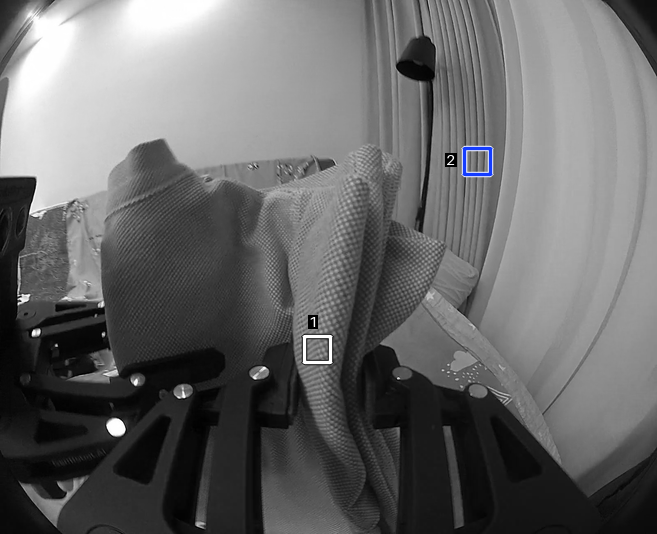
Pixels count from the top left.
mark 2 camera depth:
0.65 m.
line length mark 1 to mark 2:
0.81 m.
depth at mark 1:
0.08 m.
